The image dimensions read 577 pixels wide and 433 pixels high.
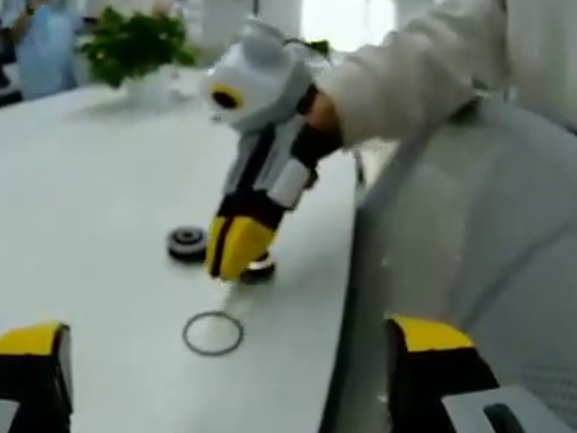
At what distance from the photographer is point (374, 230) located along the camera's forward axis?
16.87 inches

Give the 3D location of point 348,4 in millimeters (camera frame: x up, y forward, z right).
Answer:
(3125, 4401, 1051)

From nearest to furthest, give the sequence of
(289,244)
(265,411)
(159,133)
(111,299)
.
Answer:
(265,411) → (111,299) → (289,244) → (159,133)

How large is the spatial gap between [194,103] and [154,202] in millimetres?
682

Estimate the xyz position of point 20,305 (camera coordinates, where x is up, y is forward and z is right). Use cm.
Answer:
(-8.5, 21.2, -21.5)

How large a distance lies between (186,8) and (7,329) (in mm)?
4842

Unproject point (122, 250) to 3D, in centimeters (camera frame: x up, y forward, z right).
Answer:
(-3.8, 31.0, -16.2)

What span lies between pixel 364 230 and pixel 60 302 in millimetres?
363

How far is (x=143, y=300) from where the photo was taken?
256mm

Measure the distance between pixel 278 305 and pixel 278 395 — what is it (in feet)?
0.29

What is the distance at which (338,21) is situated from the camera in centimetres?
452.0

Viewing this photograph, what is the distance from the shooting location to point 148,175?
47.3 centimetres

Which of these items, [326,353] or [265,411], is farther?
[326,353]

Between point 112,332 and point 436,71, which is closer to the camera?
point 112,332

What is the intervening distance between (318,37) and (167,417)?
5.30 meters

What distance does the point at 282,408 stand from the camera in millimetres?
193

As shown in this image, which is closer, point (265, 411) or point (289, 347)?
point (265, 411)

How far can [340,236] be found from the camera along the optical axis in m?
0.39

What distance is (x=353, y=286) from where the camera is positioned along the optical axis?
361 millimetres

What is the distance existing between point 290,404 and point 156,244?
0.694ft

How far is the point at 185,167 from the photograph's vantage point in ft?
1.70

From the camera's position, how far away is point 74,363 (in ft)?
0.61

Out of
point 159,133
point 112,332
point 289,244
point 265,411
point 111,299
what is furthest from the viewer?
point 159,133
